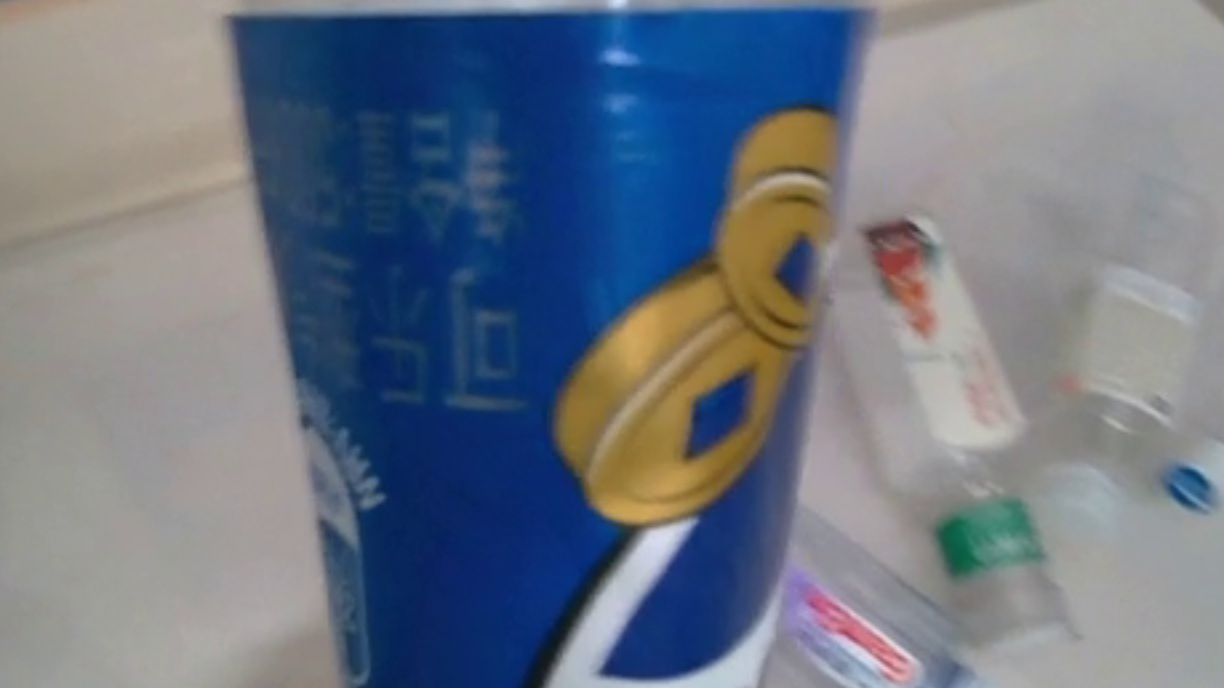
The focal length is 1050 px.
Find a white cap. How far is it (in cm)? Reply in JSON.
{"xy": [1209, 476], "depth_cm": 46.5}
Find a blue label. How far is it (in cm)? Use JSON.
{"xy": [550, 228], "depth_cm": 4.3}
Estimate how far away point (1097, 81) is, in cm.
65.9
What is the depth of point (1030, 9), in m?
0.691
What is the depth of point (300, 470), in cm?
47.4
